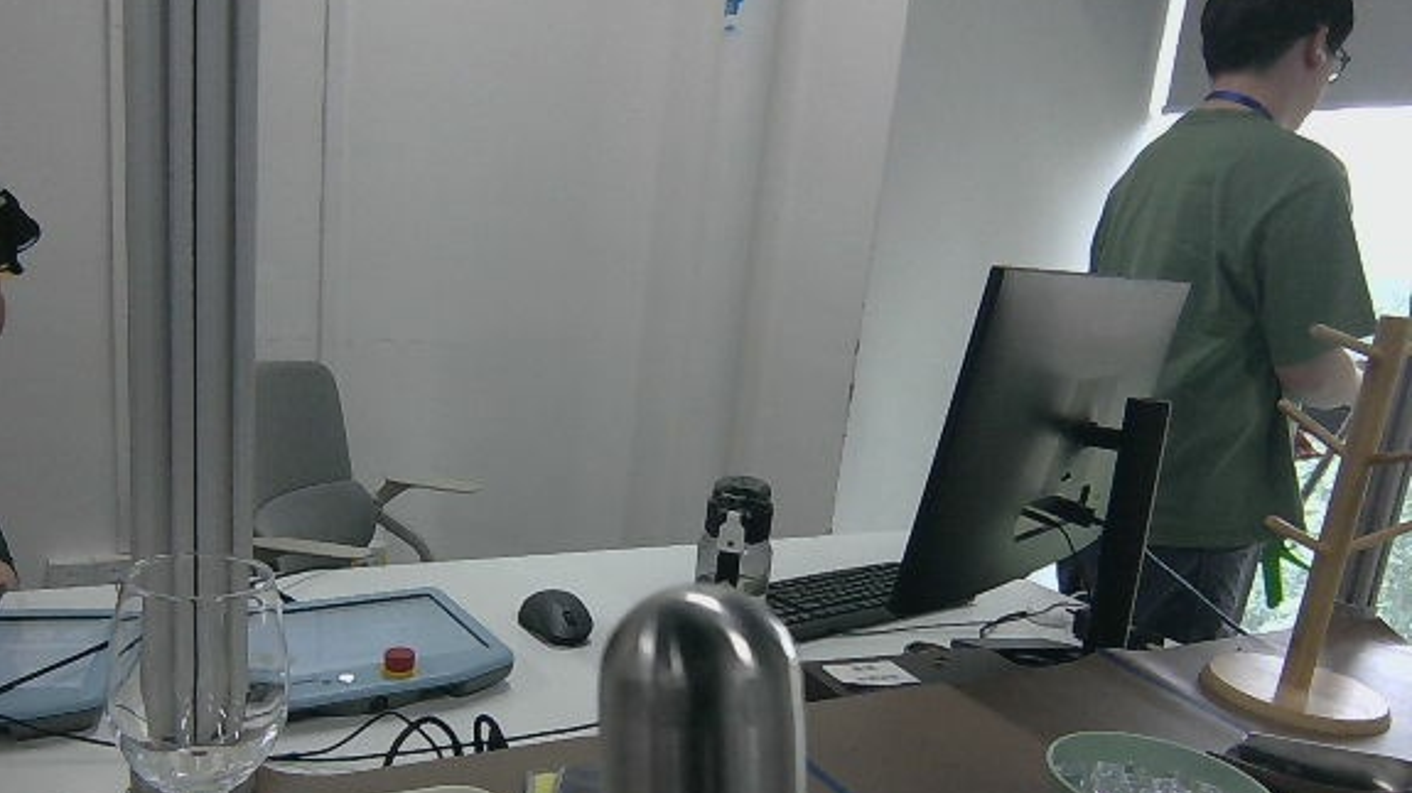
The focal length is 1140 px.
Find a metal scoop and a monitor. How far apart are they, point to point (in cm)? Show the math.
Metal scoop: pixel (1359, 791), depth ≈ 75.1 cm
Monitor: pixel (1064, 344), depth ≈ 106.7 cm
Offset across the image ≈ 35.2 cm
Depth offset = 106.7 - 75.1 = 31.6 cm
Distance = sqrt(offset across the image^2 + depth offset^2) = sqrt(35.2^2 + 31.6^2) = 47.3 cm
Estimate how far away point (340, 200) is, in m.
2.50
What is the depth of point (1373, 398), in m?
0.93
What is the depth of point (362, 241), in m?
2.55
